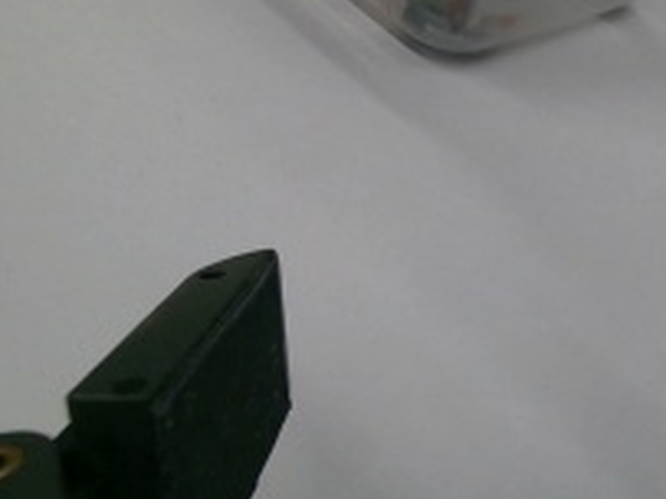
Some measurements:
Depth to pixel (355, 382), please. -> 16.3cm.
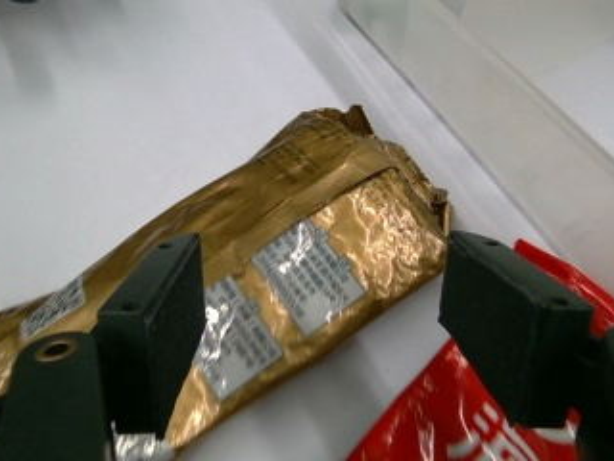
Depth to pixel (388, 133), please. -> 19.0cm.
